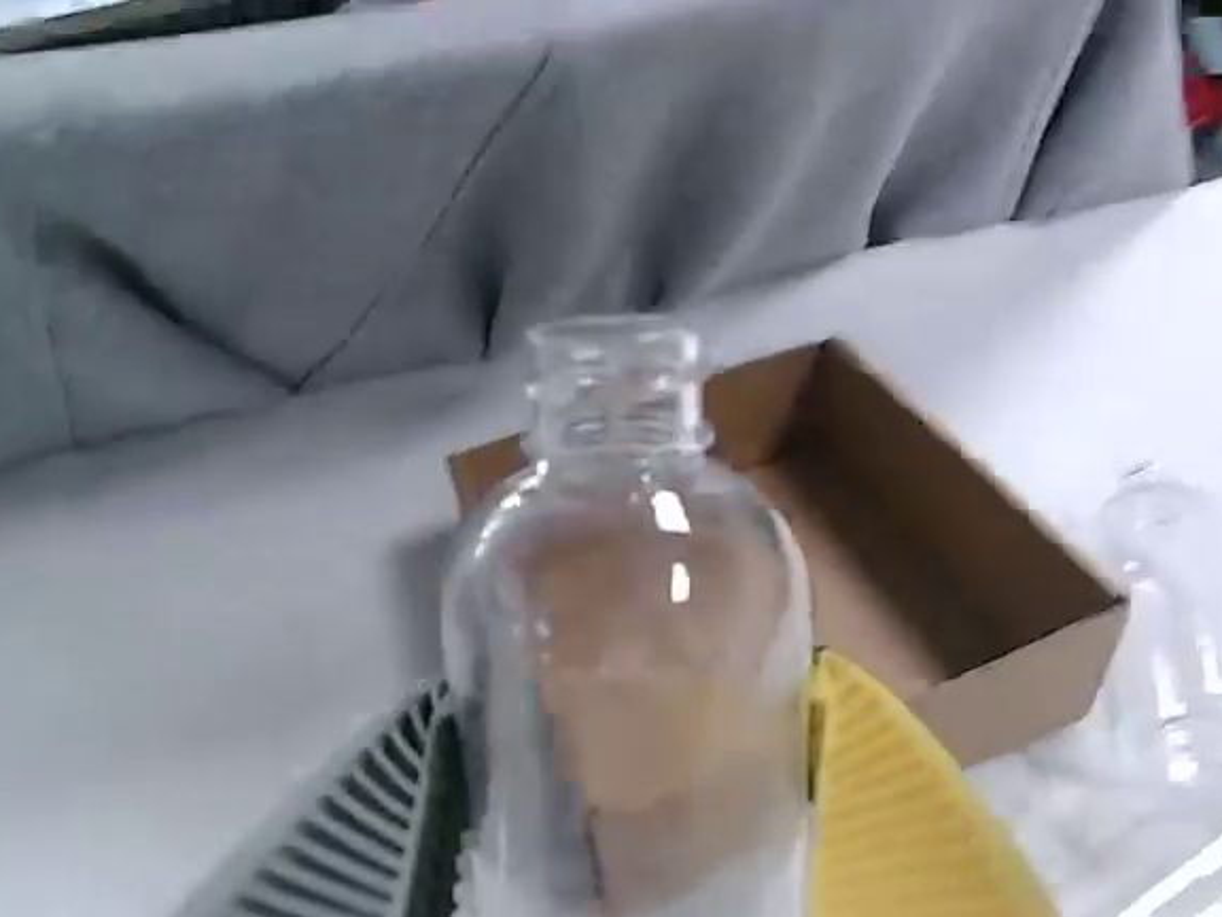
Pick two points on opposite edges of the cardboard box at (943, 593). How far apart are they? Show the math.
Real span ≈ 16.7 cm
Edges: (714, 379), (1078, 719)
Span in pixels = √((1078 - 714)² + (719 - 379)²) = 498 px
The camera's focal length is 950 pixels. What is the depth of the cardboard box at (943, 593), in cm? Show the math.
Depth = focal length × real span / span in pixels = 950 × 16.7 / 498 = 31.9 cm
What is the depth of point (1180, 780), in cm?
27.5
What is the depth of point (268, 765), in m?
0.319
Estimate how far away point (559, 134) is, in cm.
35.0
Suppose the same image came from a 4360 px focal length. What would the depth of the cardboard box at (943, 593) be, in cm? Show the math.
Depth = focal length × real span / span in pixels = 4360 × 16.7 / 498 = 146.2 cm
